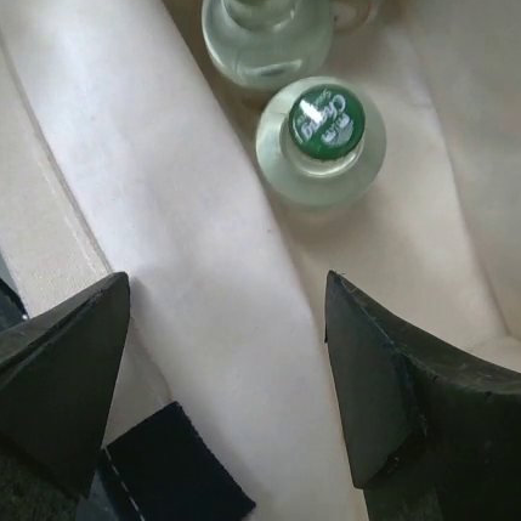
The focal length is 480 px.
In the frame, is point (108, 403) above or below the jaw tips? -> In the frame, point (108, 403) is below the jaw tips.
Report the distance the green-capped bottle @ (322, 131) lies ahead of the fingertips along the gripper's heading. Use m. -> 0.052 metres along the approach axis.
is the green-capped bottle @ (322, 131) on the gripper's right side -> Yes
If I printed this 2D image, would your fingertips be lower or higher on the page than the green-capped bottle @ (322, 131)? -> In the 2D image, the fingertips appear lower than the green-capped bottle @ (322, 131).
